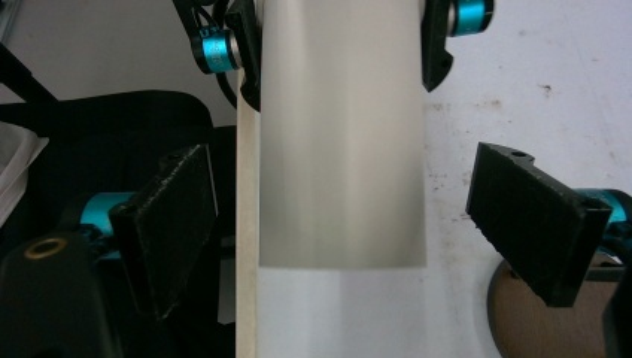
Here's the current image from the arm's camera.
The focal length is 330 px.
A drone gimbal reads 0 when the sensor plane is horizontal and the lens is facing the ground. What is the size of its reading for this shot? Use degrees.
18 degrees

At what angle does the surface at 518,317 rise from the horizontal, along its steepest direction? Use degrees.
1 degree

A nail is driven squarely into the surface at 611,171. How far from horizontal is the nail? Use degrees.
90 degrees

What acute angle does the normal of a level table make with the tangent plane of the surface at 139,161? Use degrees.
84 degrees

